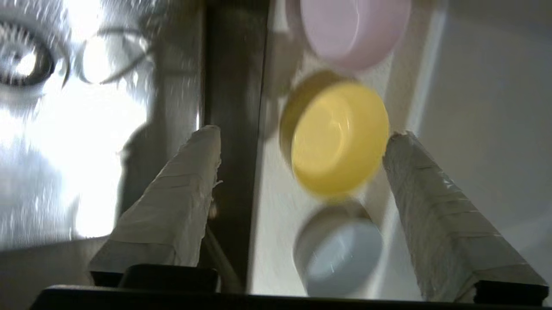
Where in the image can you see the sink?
(64, 150)

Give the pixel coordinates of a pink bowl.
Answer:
(353, 30)

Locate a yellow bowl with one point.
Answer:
(340,137)

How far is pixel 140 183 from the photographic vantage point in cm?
46.3

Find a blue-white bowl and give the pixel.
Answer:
(340, 254)

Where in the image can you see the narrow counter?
(269, 223)
